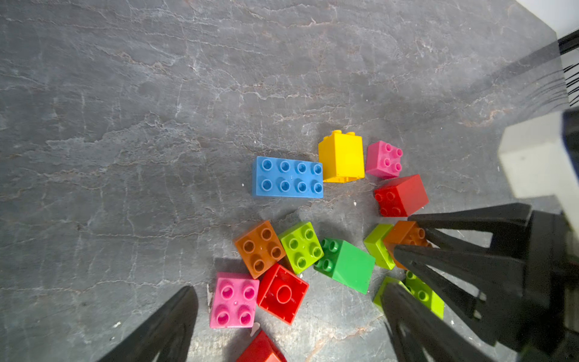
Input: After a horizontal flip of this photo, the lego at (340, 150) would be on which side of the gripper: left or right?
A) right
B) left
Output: B) left
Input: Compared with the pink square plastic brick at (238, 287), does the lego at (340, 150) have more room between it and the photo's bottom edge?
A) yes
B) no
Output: A) yes
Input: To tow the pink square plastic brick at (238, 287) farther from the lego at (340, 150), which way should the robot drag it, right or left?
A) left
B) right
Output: A) left
